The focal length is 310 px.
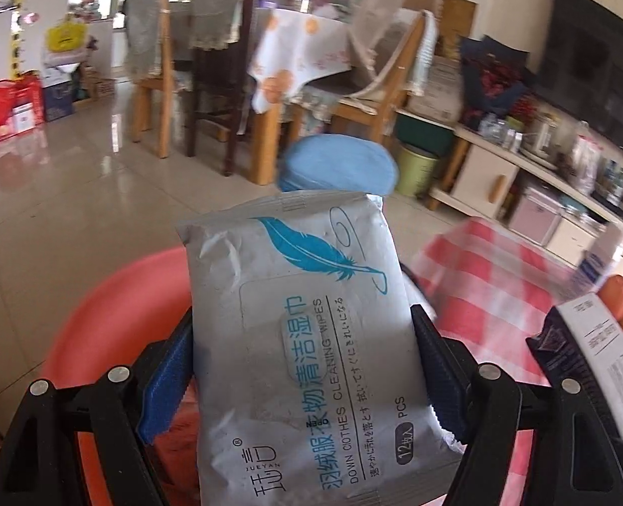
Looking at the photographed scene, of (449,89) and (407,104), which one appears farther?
(407,104)

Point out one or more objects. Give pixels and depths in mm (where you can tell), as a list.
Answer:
- pink bin (106, 315): 172 mm
- carton (608, 380)

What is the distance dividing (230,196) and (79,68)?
2.309m

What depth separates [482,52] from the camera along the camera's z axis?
109.4cm

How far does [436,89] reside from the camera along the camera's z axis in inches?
51.18

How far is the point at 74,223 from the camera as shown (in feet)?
3.126

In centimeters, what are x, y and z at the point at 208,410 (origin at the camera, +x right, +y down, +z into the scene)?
(-3.3, 5.2, 8.8)

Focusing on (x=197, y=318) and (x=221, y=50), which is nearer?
(x=197, y=318)

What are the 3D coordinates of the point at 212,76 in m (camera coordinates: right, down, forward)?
(-0.448, -0.786, 1.174)

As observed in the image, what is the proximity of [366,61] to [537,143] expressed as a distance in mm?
856

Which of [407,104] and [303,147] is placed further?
[407,104]

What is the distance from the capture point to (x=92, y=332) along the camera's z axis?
15.9 cm

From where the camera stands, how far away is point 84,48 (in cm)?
169.2

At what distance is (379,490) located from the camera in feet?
0.252

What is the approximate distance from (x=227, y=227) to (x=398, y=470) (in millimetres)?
109

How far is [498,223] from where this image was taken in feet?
4.222

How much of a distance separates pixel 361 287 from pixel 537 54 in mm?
1763

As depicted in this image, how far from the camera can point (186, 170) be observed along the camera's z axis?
1.399 metres
